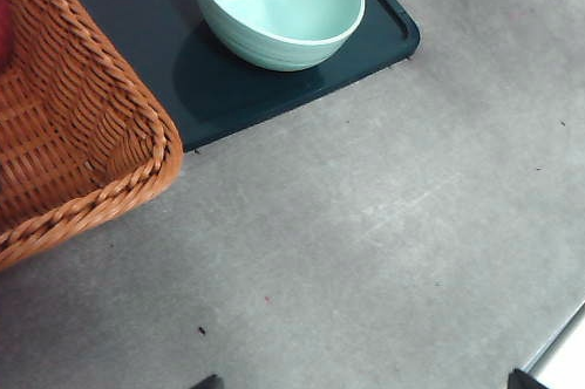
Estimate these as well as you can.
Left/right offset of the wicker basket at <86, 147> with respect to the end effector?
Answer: Approximately 6.4 in left.
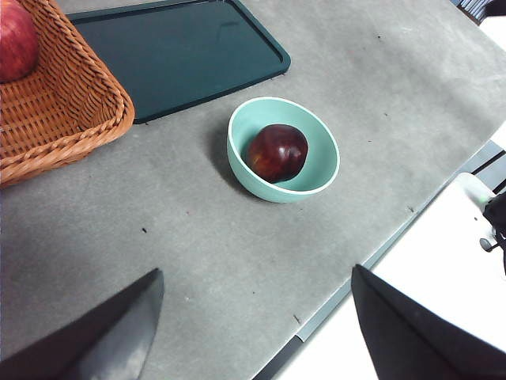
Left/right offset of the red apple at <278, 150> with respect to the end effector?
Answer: Approximately 0.7 in right.
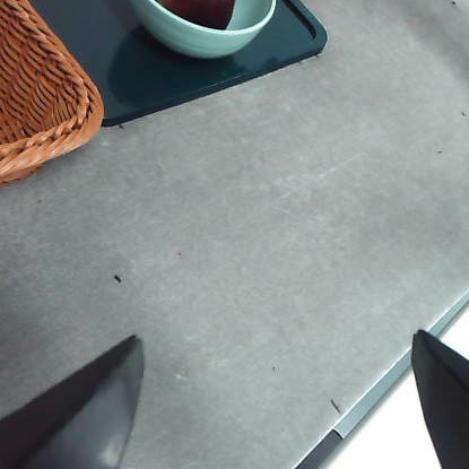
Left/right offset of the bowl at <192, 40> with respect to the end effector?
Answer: Approximately 2.6 in left.
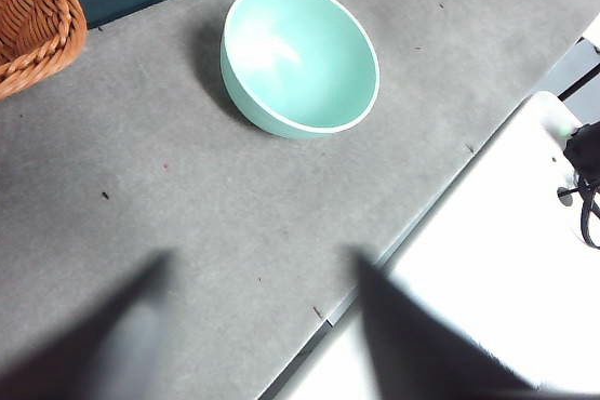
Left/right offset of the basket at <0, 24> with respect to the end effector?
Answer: Approximately 6.4 in left.
